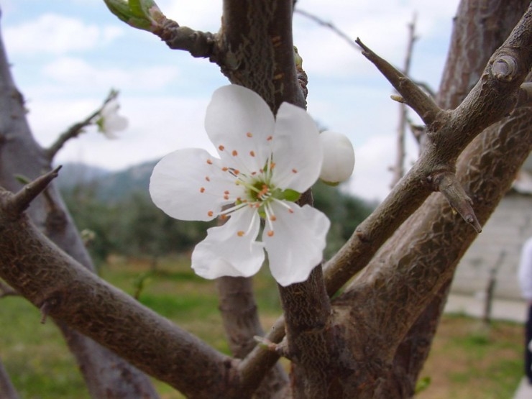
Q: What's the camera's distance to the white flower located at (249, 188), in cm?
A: 10.6
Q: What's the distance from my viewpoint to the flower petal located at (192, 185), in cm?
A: 10.3
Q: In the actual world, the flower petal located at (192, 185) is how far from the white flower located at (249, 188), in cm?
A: 0.8
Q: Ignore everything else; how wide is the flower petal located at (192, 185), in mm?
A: 9
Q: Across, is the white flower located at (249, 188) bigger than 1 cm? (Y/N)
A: Y
